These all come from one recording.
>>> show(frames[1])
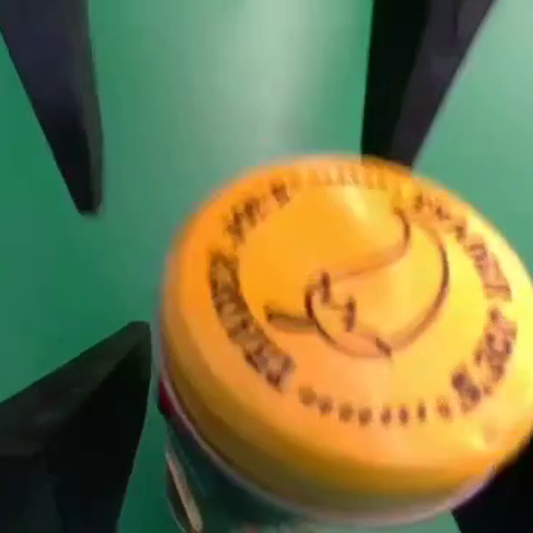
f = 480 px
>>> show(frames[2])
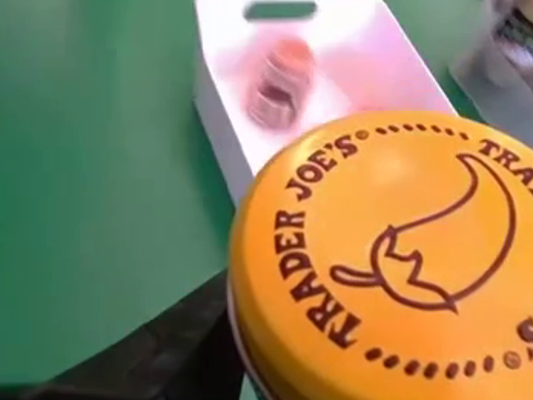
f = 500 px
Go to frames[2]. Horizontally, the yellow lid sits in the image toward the right.
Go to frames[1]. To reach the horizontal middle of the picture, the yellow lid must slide left.
